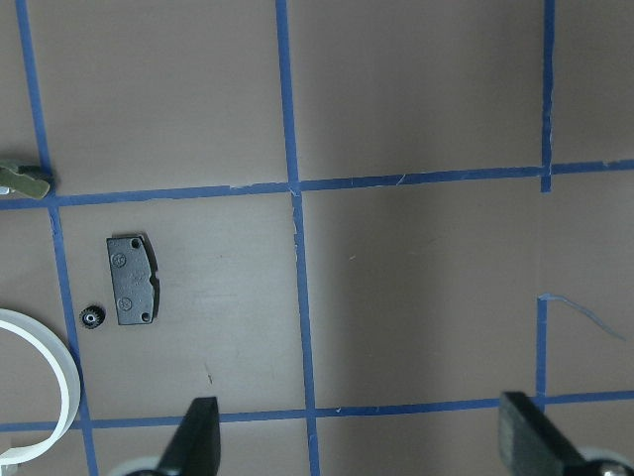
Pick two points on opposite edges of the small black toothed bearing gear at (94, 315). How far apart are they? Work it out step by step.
Real size ≈ 2.4 cm
Endpoints: (81, 322), (103, 311)
Apparent size = √((103 - 81)² + (322 - 311)²) = 25 px
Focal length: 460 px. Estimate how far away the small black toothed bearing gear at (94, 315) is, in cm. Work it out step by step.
Distance = focal length · real size / apparent size = 460 · 2.4 / 25 = 44.2 cm
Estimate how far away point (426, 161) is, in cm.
44.1
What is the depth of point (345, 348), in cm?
47.3
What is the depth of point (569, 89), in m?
0.429
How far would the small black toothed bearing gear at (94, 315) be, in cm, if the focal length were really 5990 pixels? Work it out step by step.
Distance = focal length · real size / apparent size = 5990 · 2.4 / 25 = 575.0 cm
